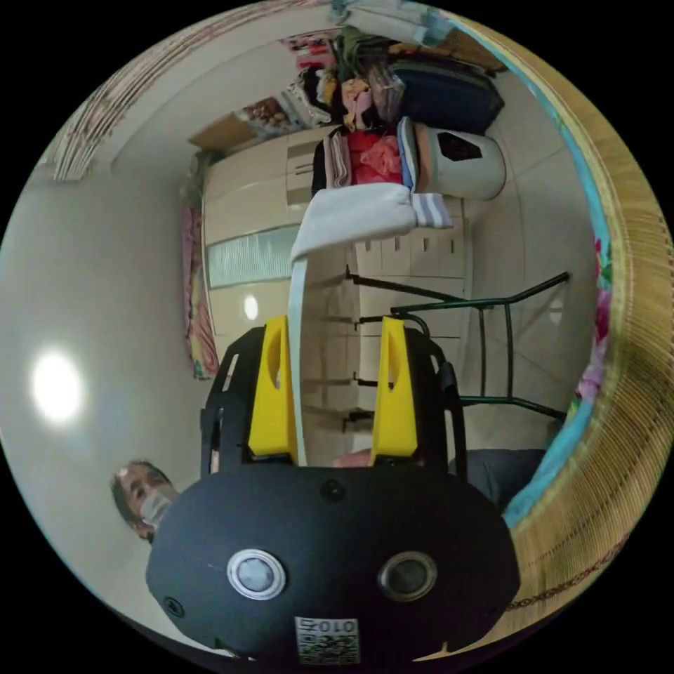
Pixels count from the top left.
The surface at (187, 432) lies at roughly 2.04m from the camera.
Ranking the surface at (494, 295) and the surface at (195, 366) by depth, the farther comes out as the surface at (195, 366).
From the lens, the surface at (279, 291) is about 1.60m away.
Between the surface at (264, 208) and the surface at (348, 166), the one that lies farther from the camera is the surface at (264, 208).
The range from the camera to the surface at (173, 389) is 1.85m.
